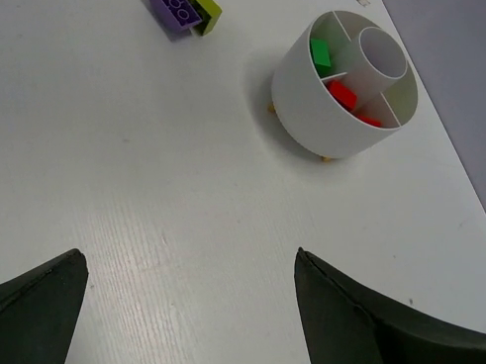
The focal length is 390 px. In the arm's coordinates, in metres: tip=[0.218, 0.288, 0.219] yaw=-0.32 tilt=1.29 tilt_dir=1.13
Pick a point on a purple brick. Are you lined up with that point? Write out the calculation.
Purple brick: at (169, 1)
Where the gripper would land if lowered straight down: (104, 319)
Error right in the picture ≈ 0.029 m
Error up in the picture ≈ 0.337 m
Picture right, in the arm's axes = (cos(yaw), sin(yaw)) = (cos(-0.32), sin(-0.32)) = (0.949, -0.315)
Picture up, in the arm's axes = (-sin(yaw), cos(yaw)) = (0.315, 0.949)
Move = error right * picture right + error up * picture up = 0.029 * (0.949, -0.315) + 0.337 * (0.315, 0.949) = (0.134, 0.311) m
Goal = tip + move = (0.218, 0.288) + (0.134, 0.311) = (0.352, 0.599) m
Distance to move = sqrt(0.134^2 + 0.311^2) = 0.339 m
Lined up (within 0.02 m)? 0.339 >= 0.02, so no
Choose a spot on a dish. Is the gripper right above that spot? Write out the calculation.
Dish: at (305, 102)
Where the gripper would land if lowered straight down: (104, 319)
Error right in the picture ≈ 0.169 m
Error up in the picture ≈ 0.217 m
Picture right, in the arm's axes = (cos(yaw), sin(yaw)) = (cos(-0.32), sin(-0.32)) = (0.949, -0.315)
Picture up, in the arm's axes = (-sin(yaw), cos(yaw)) = (0.315, 0.949)
Move = error right * picture right + error up * picture up = 0.169 * (0.949, -0.315) + 0.217 * (0.315, 0.949) = (0.229, 0.153) m
Goal = tip + move = (0.218, 0.288) + (0.229, 0.153) = (0.447, 0.441) m
Distance to move = sqrt(0.229^2 + 0.153^2) = 0.275 m
Lined up (within 0.02 m)? 0.275 >= 0.02, so no
